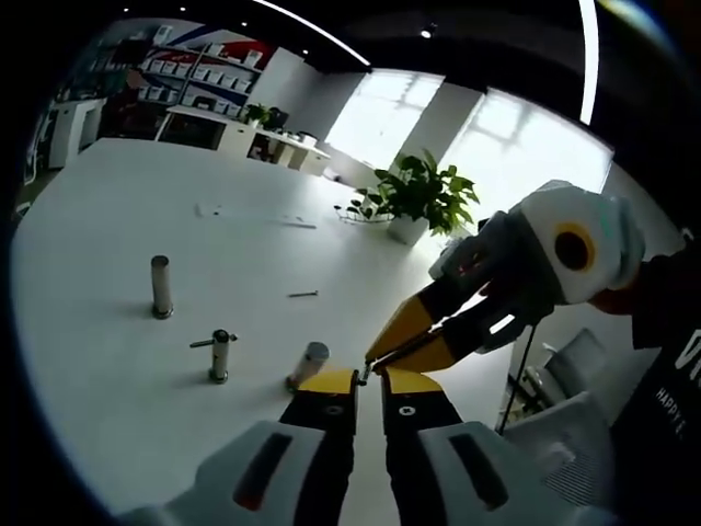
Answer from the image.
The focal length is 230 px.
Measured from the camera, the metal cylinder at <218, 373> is 6 inches away.
